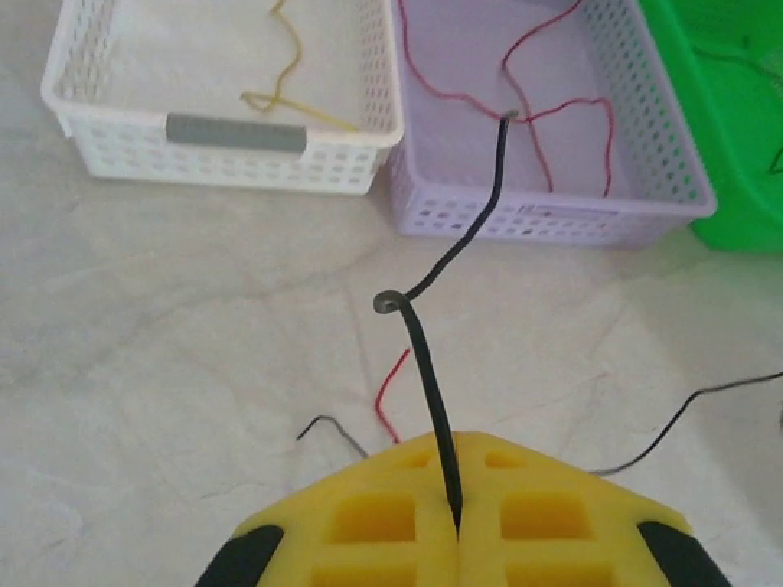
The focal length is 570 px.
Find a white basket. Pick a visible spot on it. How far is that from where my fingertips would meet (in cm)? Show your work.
Where the fingertips would meet: pixel (458, 462), depth ≈ 9.3 cm
White basket: pixel (167, 31), depth ≈ 45.5 cm
Ahead = object depth - fingertip depth = 45.5 - 9.3 = 36.2 cm
Right of the fingertips ≈ -23.2 cm
Down from the fingertips ≈ -21.2 cm
Distance = √(ahead² + right² + down²) = √(36.2² + (-23.2)² + (-21.2)²) = 47.9 cm
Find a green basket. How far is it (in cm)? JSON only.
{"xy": [757, 55], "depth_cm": 71.3}
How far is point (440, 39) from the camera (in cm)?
55.6
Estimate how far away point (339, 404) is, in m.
0.36
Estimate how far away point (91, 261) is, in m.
0.36
